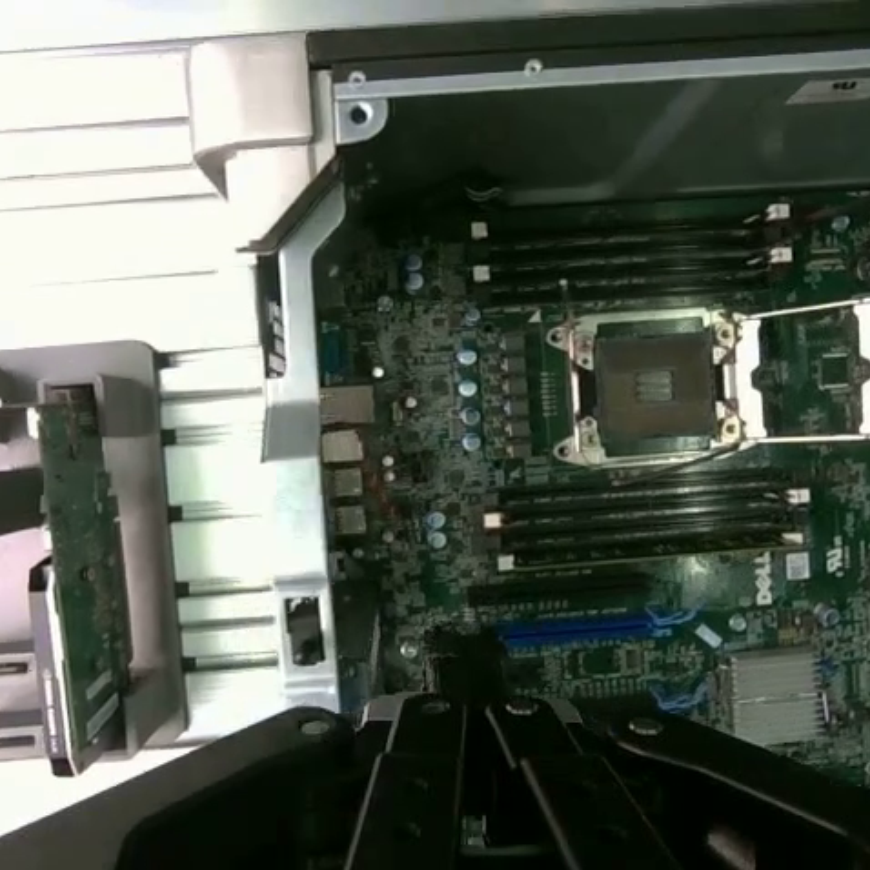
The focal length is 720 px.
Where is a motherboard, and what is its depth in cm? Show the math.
Pixel: (630, 432)
Edges: (622, 204), (636, 697)
Size in pixels = sqrt((636 - 622)^2 + (697 - 204)^2) = 493 px
Physical size: about 24.6 cm
Depth = focal length * physical size / size in pixels = 720 * 24.6 / 493 = 35.9 cm
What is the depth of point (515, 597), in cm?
35.5
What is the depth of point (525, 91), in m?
0.208
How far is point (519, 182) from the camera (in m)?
0.322
